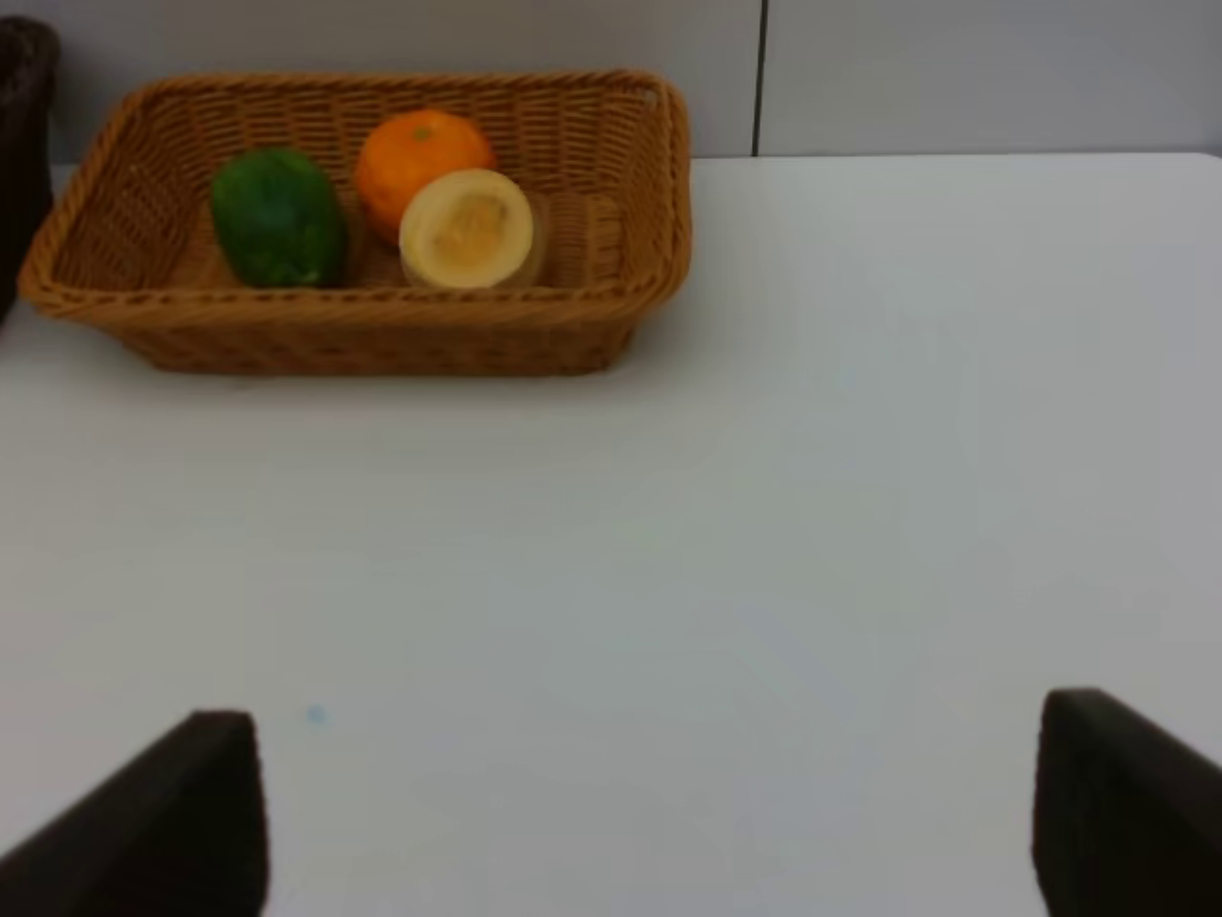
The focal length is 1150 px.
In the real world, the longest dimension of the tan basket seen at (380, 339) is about 28.5 cm.
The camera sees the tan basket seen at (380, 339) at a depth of 50.1 cm.
